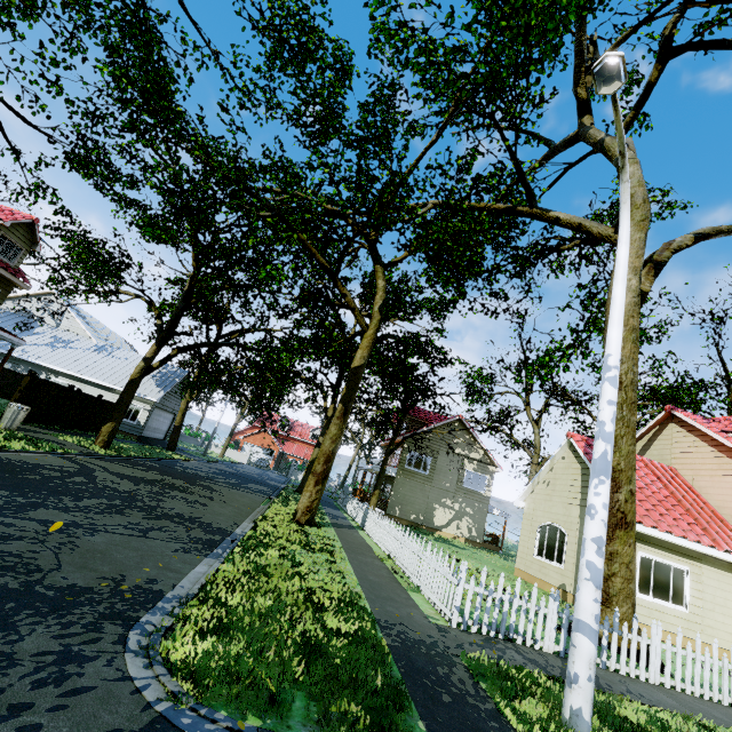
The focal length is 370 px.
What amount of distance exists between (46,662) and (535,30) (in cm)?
1780

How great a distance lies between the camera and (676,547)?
12.6 metres

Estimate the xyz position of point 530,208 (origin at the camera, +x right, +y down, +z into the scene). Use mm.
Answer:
(6832, -6546, 15234)

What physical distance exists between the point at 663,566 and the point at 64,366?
3684 cm

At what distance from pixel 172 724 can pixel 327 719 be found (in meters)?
1.30

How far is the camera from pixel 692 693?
7.44m

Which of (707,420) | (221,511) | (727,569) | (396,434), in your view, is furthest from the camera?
(396,434)

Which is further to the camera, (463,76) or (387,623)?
(463,76)

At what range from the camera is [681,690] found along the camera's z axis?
7422 mm

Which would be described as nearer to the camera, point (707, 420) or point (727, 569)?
point (727, 569)

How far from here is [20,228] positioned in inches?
731

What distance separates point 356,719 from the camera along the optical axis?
3.32 meters

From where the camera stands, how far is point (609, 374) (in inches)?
222

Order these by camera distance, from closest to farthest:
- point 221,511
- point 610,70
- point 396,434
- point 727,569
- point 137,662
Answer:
point 137,662
point 610,70
point 221,511
point 727,569
point 396,434

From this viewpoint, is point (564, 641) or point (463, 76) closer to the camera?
point (564, 641)

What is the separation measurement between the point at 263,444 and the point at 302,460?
7734mm

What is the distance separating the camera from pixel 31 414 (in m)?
16.8

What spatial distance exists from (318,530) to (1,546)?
31.7 ft

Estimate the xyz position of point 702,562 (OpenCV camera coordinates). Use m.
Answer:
(11.65, 6.78, 12.66)

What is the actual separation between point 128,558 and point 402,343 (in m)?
16.7

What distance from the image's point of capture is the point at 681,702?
21.7ft

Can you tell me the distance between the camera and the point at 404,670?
4.64m

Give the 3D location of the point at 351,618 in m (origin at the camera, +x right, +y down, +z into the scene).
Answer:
(-0.22, 3.87, 5.61)
